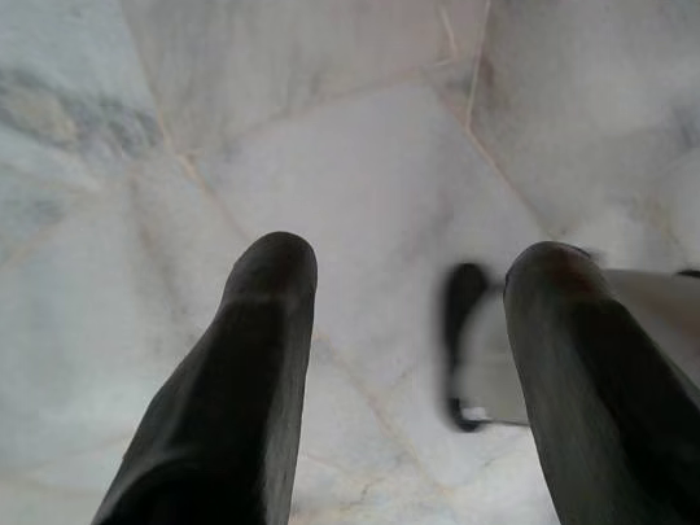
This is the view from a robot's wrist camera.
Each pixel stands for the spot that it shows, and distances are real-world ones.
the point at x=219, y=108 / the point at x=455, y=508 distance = 57 cm
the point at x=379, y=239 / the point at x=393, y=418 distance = 22 cm
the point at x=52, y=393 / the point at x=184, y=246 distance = 25 cm
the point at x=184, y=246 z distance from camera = 66 cm
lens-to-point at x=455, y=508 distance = 65 cm
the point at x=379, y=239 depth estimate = 64 cm
